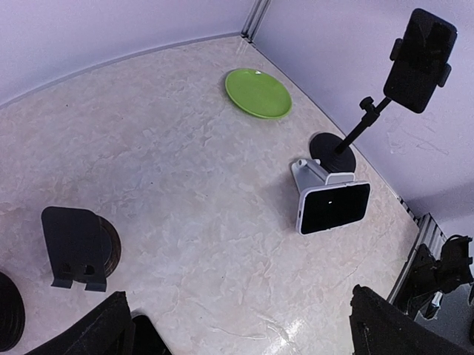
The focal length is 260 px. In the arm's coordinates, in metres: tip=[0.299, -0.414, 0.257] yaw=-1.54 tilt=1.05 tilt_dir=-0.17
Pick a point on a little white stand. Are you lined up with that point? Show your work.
Little white stand: pixel (306, 171)
Spot straight below the gripper: (177, 318)
Gap right in the image ≈ 0.206 m
Gap up in the image ≈ 0.245 m
Image right, in the arm's axes = (cos(yaw), sin(yaw)) = (cos(-1.54), sin(-1.54)) = (0.031, -1.000)
Image up, in the arm's axes = (-sin(yaw), cos(yaw)) = (1.000, 0.031)
Move = gap right × image right + gap up × image up = 0.206 × (0.031, -1.000) + 0.245 × (1.000, 0.031) = (0.251, -0.198) m
Goal = tip + move = (0.299, -0.414) + (0.251, -0.198) = (0.550, -0.612) m
Length of the move = √(0.251² + (-0.198)²) = 0.320 m
Lined up (within 0.02 m)? 0.320 ≥ 0.02, so no
